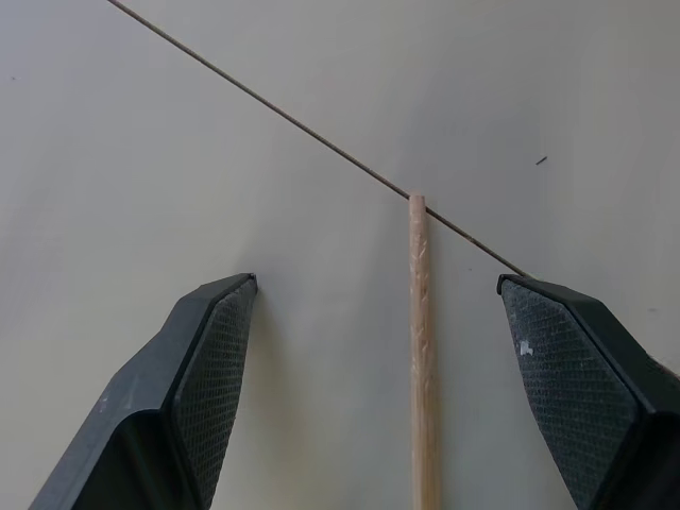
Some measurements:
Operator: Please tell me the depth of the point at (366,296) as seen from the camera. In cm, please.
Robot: 11.3 centimeters
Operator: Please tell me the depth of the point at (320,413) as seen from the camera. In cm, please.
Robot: 10.3 centimeters
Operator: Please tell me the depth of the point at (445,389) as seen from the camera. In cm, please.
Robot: 10.6 centimeters
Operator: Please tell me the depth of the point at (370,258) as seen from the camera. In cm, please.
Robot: 11.7 centimeters
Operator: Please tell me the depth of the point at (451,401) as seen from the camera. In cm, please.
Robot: 10.5 centimeters
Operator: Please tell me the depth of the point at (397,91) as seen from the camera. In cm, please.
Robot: 13.2 centimeters
